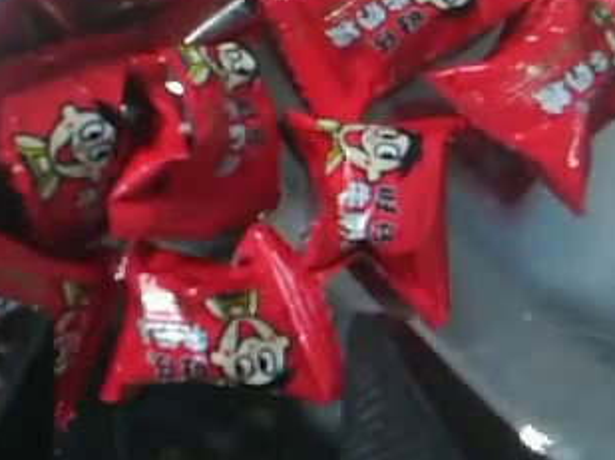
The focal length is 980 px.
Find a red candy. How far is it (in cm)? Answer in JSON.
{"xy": [245, 321], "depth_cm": 14.7}
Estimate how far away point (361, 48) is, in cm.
15.9
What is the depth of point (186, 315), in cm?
14.7
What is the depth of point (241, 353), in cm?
14.5
